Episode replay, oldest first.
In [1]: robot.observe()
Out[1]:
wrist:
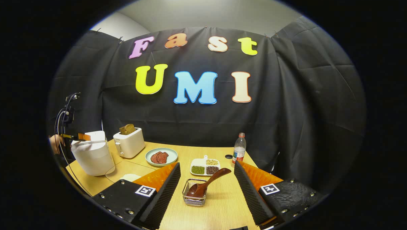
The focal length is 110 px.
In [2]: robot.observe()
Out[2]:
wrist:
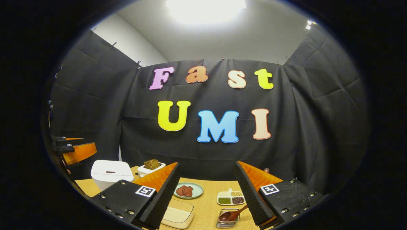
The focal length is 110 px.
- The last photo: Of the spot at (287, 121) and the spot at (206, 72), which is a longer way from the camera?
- The spot at (206, 72)
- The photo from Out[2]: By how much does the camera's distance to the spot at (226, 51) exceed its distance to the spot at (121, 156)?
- 43.1 in
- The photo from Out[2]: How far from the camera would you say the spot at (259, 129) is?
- 32.3 in
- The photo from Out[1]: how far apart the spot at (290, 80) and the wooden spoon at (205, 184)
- 37.1 in
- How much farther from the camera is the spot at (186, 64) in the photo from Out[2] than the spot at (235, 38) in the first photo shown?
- 13.3 in
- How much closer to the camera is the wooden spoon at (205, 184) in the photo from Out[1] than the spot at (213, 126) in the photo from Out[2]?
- 25.1 in
